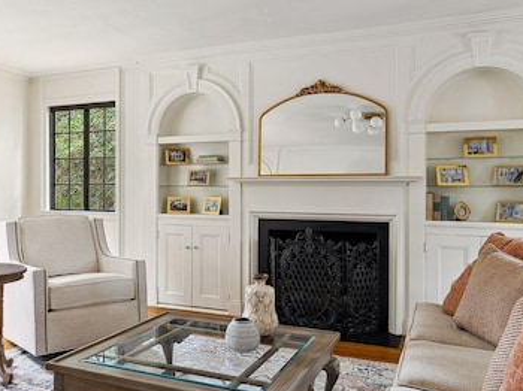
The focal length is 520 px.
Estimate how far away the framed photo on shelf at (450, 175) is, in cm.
402.3
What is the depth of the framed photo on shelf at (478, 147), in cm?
394.3
